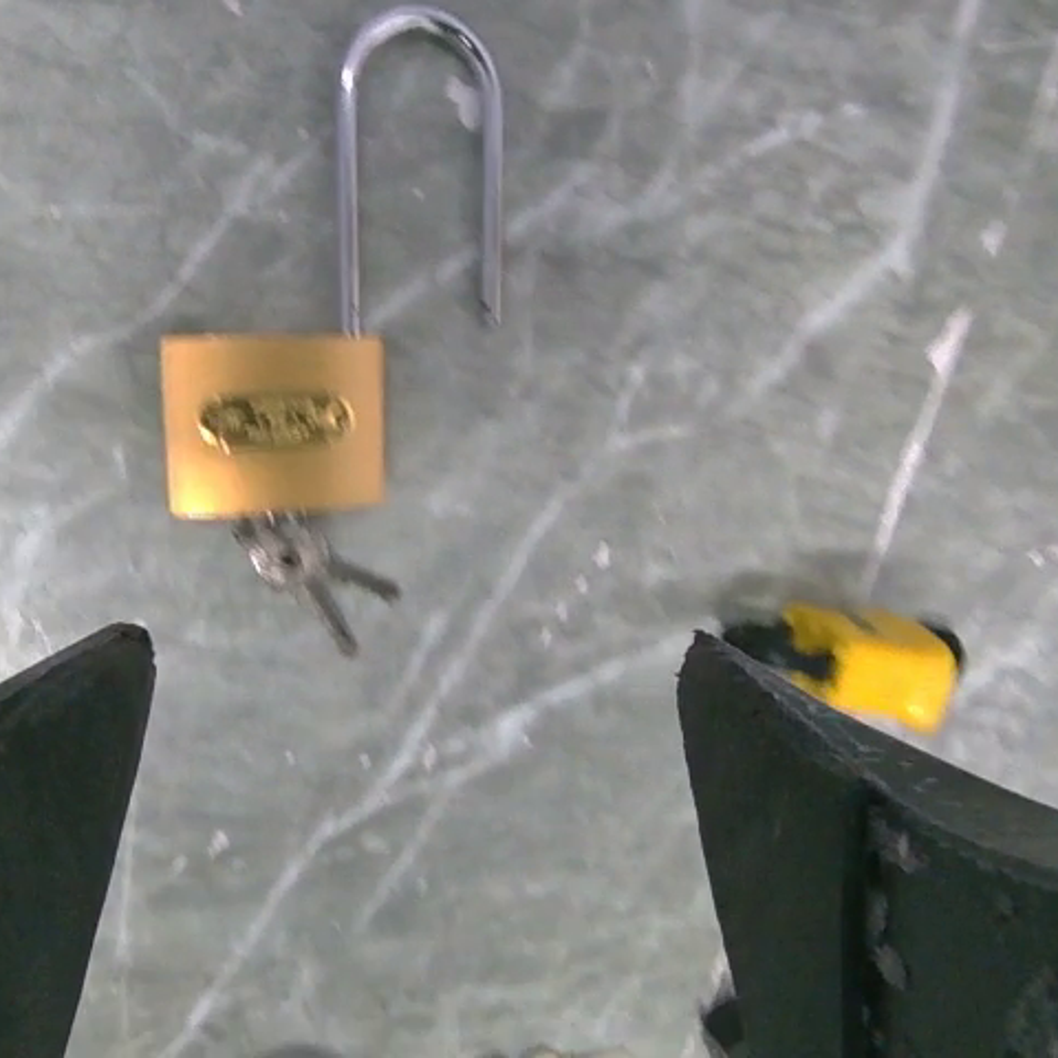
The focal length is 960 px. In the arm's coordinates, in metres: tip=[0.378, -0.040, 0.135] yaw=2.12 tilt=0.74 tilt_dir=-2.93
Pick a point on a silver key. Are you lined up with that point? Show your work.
Silver key: at (289, 552)
Spot straight below the gripper: (311, 518)
Gap right in the picture ≈ -0.005 m
Gap up in the picture ≈ -0.011 m
Picture right, in the arm's axes = (cos(yaw), sin(yaw)) = (cos(2.12), sin(2.12)) = (-0.522, 0.853)
Picture up, in the arm's axes = (-sin(yaw), cos(yaw)) = (-0.853, -0.522)
Move = gap right × picture right + gap up × picture up = -0.005 × (-0.522, 0.853) + (-0.011) × (-0.853, -0.522) = (0.012, 0.001) m
Goal = tip + move = (0.378, -0.040) + (0.012, 0.001) = (0.390, -0.039) m
Length of the move = √(0.012² + 0.001²) = 0.012 m
Lined up (within 0.02 m)? 0.012 < 0.02, so yes
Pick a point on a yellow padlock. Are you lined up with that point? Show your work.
Yellow padlock: at (272, 395)
Spot straight below the gripper: (311, 518)
Gap right in the picture ≈ -0.009 m
Gap up in the picture ≈ 0.033 m
Picture right, in the arm's axes = (cos(yaw), sin(yaw)) = (cos(2.12), sin(2.12)) = (-0.522, 0.853)
Picture up, in the arm's axes = (-sin(yaw), cos(yaw)) = (-0.853, -0.522)
Move = gap right × picture right + gap up × picture up = -0.009 × (-0.522, 0.853) + 0.033 × (-0.853, -0.522) = (-0.023, -0.025) m
Goal = tip + move = (0.378, -0.040) + (-0.023, -0.025) = (0.355, -0.065) m
Length of the move = √((-0.023)² + (-0.025)²) = 0.034 m
Lined up (within 0.02 m)? 0.034 ≥ 0.02, so no
